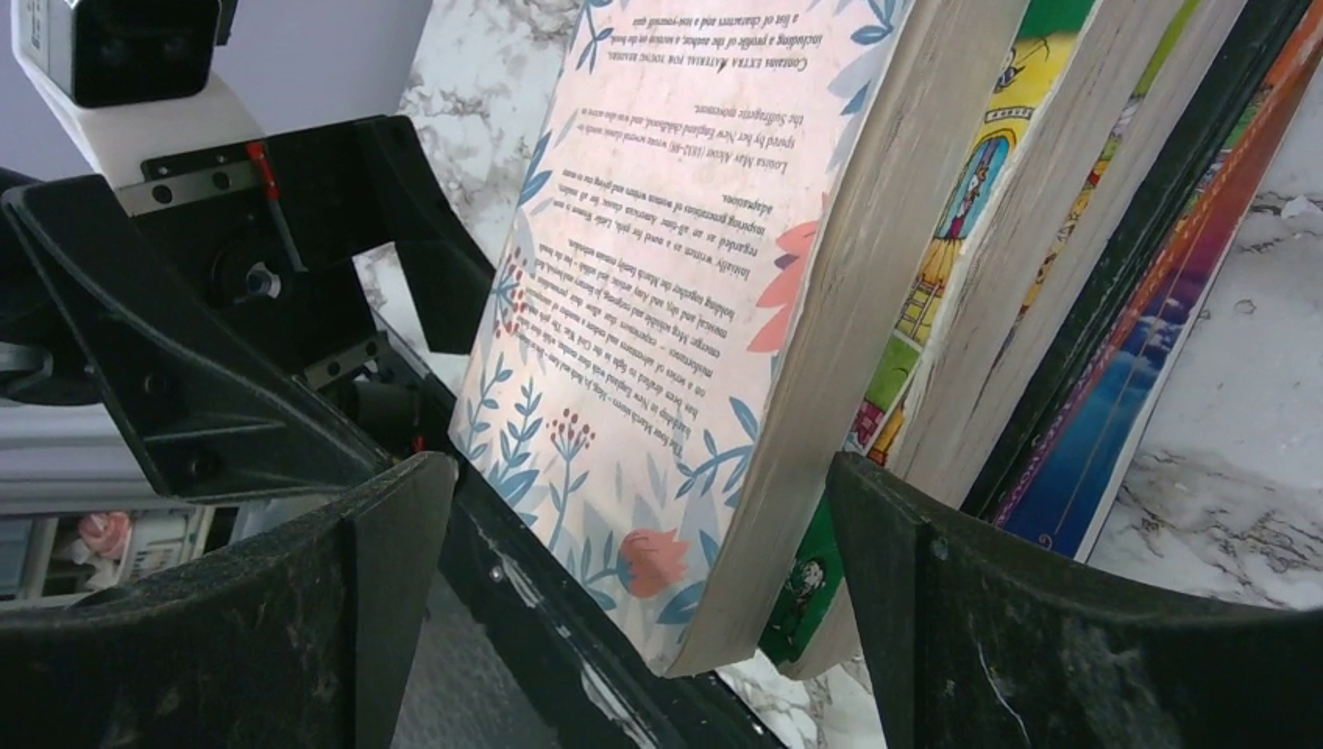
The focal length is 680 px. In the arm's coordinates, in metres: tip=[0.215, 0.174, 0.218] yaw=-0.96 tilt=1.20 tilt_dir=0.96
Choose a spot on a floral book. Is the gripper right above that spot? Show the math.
Floral book: at (760, 128)
Going straight down, the gripper lands at: (651, 463)
Offset right in the image ≈ 0.035 m
Offset up in the image ≈ 0.067 m
Image right, in the arm's axes = (cos(yaw), sin(yaw)) = (cos(-0.96), sin(-0.96)) = (0.574, -0.819)
Image up, in the arm's axes = (-sin(yaw), cos(yaw)) = (0.819, 0.574)
Move = offset right · image right + offset up · image up = 0.035 · (0.574, -0.819) + 0.067 · (0.819, 0.574) = (0.075, 0.010) m
New position = tip + move = (0.215, 0.174) + (0.075, 0.010) = (0.290, 0.184) m
Distance to move = √(0.075² + 0.010²) = 0.076 m
Lined up (within 0.02 m)? 0.076 ≥ 0.02, so no
